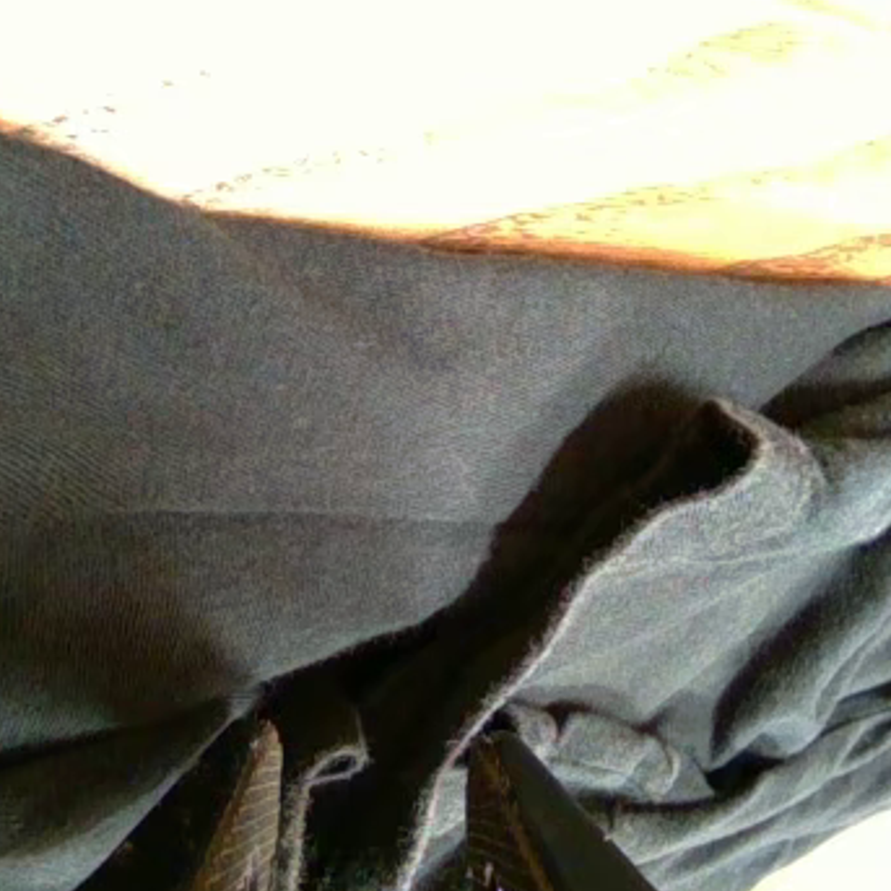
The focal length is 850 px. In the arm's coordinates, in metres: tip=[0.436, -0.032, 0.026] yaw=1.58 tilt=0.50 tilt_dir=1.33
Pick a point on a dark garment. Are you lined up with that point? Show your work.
Dark garment: at (61, 471)
Where the gripper would land: (267, 591)
Error right in the image ≈ -0.023 m
Error up in the image ≈ 0.025 m
Image right, in the arm's axes = (cos(yaw), sin(yaw)) = (cos(1.58), sin(1.58)) = (-0.009, 1.000)
Image up, in the arm's axes = (-sin(yaw), cos(yaw)) = (-1.000, -0.009)
Move = error right × image right + error up × image up = -0.023 × (-0.009, 1.000) + 0.025 × (-1.000, -0.009) = (-0.025, -0.023) m
New position = tip + move = (0.436, -0.032) + (-0.025, -0.023) = (0.411, -0.055) m
Distance to move = √((-0.025)² + (-0.023)²) = 0.034 m
Lined up (within 0.02 m)? 0.034 ≥ 0.02, so no
